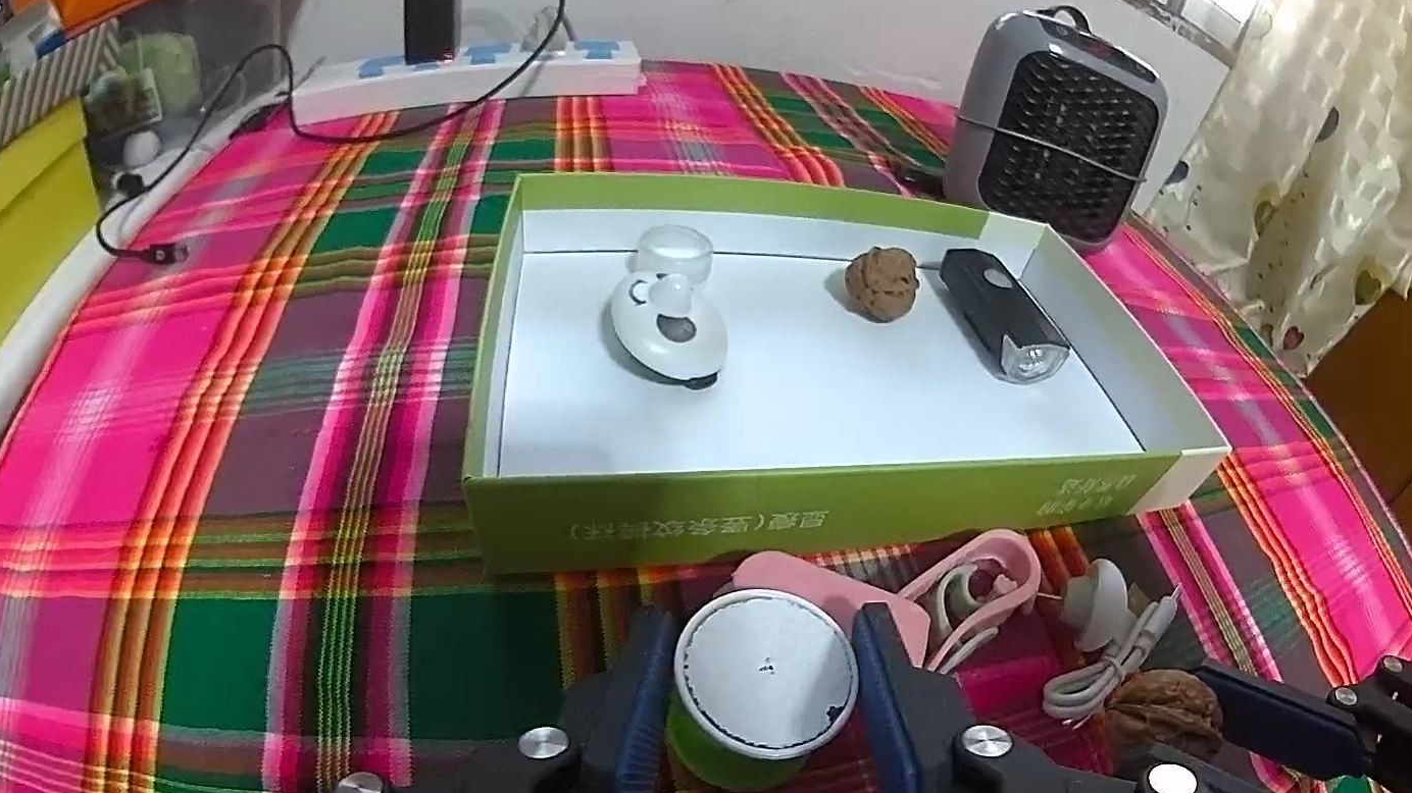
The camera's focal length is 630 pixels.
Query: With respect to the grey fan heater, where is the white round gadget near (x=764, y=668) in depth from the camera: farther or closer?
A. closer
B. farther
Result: A
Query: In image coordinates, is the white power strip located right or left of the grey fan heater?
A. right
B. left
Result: B
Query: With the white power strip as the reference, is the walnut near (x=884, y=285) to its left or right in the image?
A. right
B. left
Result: A
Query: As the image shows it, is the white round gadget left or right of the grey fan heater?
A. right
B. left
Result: B
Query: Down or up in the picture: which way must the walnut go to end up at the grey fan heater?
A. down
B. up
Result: B
